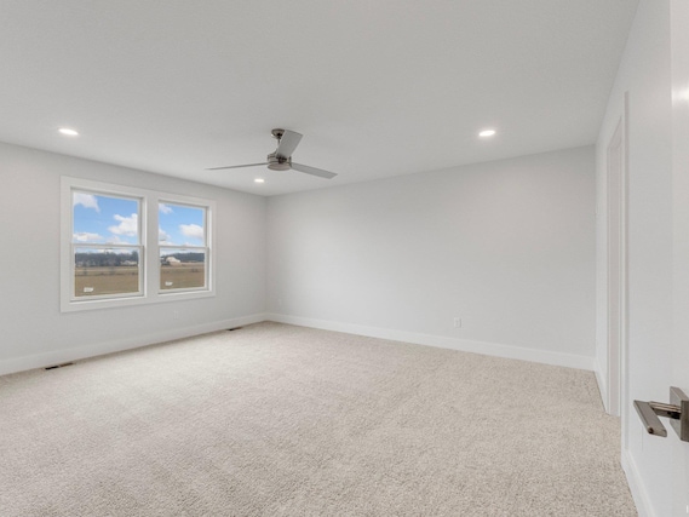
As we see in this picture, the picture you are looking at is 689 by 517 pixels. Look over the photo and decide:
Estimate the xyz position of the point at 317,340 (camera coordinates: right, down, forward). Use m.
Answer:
(-0.41, 1.24, 5.11)

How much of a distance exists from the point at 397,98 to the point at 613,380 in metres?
2.79

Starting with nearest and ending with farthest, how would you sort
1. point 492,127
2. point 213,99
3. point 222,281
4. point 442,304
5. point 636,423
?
point 636,423 → point 213,99 → point 492,127 → point 442,304 → point 222,281

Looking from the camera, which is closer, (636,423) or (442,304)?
(636,423)

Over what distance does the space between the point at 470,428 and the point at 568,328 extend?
2215 mm

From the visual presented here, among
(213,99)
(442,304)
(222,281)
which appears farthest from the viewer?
(222,281)

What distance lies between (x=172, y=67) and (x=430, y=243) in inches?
148

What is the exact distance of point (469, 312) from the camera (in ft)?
15.2

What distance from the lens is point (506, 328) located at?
438cm

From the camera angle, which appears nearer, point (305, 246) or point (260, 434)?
point (260, 434)

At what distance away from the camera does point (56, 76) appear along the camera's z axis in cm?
223

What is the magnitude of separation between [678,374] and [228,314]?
591 cm

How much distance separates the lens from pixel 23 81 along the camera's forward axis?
2280mm

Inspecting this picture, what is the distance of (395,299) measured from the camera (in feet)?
17.1

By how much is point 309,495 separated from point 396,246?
382 cm

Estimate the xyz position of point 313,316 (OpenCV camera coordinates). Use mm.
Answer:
(-582, 1049, 6123)

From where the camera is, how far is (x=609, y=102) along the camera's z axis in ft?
8.93

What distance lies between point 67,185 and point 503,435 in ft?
17.0

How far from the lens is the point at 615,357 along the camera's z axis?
2.80 m

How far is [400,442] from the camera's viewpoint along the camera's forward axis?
2358 mm

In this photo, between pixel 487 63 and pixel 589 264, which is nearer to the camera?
pixel 487 63

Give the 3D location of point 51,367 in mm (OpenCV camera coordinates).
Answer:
(-3362, 1249, 3738)

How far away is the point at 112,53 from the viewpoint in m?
2.02
